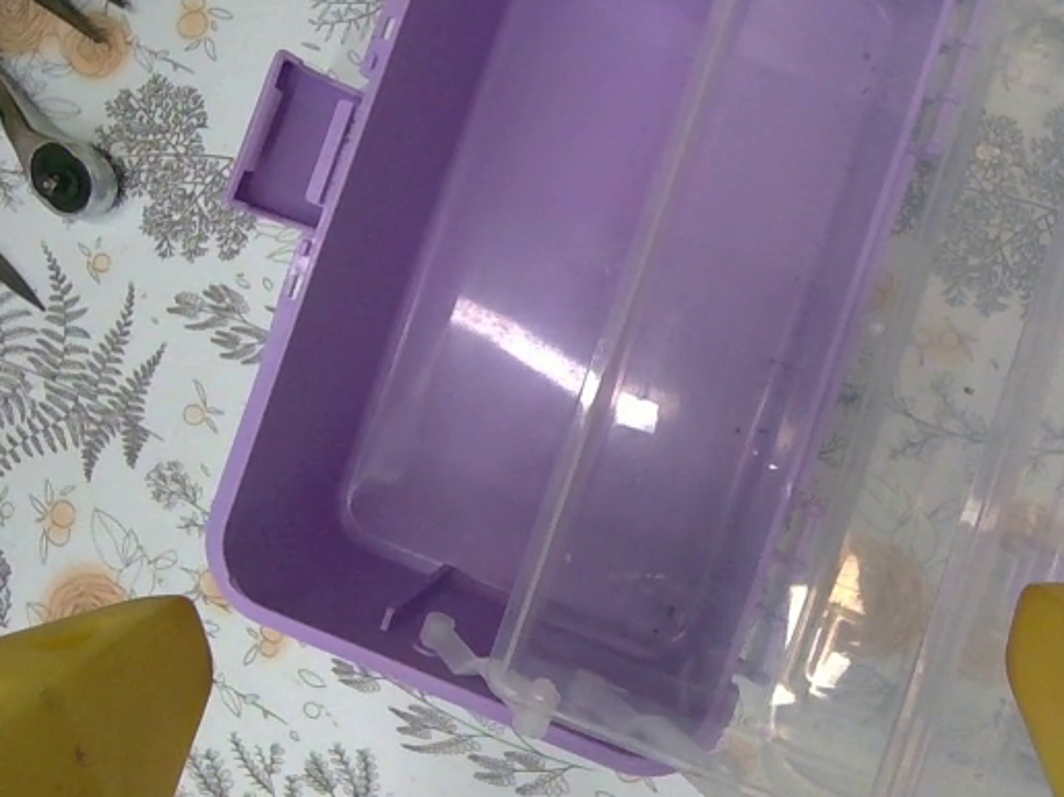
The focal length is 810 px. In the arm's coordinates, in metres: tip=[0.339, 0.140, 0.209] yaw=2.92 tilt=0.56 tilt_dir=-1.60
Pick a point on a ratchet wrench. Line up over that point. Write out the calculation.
Ratchet wrench: pixel (77, 178)
Going straight down, the gripper lands at: (667, 481)
Error right in the image ≈ -0.221 m
Error up in the image ≈ 0.115 m
Image right, in the arm's axes = (cos(yaw), sin(yaw)) = (cos(2.92), sin(2.92)) = (-0.976, 0.220)
Image up, in the arm's axes = (-sin(yaw), cos(yaw)) = (-0.220, -0.976)
Move = error right × image right + error up × image up = -0.221 × (-0.976, 0.220) + 0.115 × (-0.220, -0.976) = (0.190, -0.161) m
New position = tip + move = (0.339, 0.140) + (0.190, -0.161) = (0.529, -0.021) m
Distance to move = √(0.190² + (-0.161)²) = 0.249 m
Lined up before moving (within 0.02 m)? 0.249 ≥ 0.02, so no
